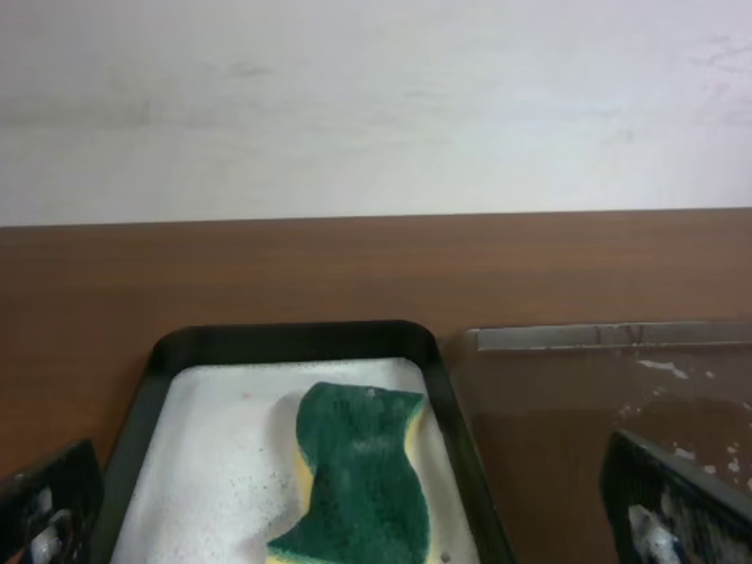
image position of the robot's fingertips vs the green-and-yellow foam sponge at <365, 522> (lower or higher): higher
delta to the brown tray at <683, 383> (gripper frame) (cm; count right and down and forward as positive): [24.1, 15.6, 23.0]
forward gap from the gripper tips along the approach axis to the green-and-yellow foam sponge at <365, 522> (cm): 9.1
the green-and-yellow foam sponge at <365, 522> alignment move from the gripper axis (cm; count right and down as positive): [0.6, 13.0]
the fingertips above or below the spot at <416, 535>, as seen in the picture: above
